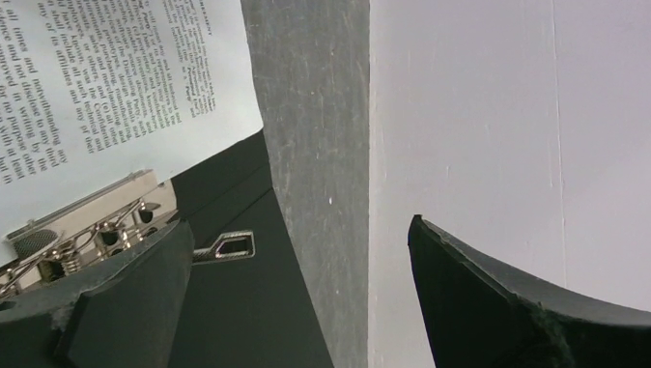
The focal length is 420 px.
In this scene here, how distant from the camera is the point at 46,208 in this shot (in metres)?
0.15

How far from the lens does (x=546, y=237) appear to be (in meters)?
0.52

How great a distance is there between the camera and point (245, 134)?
275mm

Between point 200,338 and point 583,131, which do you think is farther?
point 583,131

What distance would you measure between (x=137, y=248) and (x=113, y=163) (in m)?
0.08

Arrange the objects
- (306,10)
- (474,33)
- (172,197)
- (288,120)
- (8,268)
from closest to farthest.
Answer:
1. (8,268)
2. (172,197)
3. (288,120)
4. (306,10)
5. (474,33)

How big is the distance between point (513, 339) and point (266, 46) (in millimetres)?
280

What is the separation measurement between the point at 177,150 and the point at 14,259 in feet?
0.31

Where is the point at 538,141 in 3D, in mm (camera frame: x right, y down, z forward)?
(267, -54, 537)

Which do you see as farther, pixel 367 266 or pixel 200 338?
pixel 367 266

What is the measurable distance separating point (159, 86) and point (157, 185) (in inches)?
1.94

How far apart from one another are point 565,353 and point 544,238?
0.52 meters

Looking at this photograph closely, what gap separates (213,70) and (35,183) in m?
0.13

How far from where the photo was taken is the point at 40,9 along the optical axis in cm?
14.5

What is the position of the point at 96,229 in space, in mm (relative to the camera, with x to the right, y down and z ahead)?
(-93, 18, 164)

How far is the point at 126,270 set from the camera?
0.09m

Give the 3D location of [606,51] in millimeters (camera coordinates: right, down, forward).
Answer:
(340, -161, 520)

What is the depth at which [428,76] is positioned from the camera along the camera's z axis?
595 mm

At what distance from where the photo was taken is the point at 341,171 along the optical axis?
0.47 meters

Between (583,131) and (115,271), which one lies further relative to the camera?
(583,131)

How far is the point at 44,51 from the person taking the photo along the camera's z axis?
0.481 feet

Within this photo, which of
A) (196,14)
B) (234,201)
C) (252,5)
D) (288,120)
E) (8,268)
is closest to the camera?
(8,268)

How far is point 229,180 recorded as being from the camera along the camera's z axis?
0.26 m
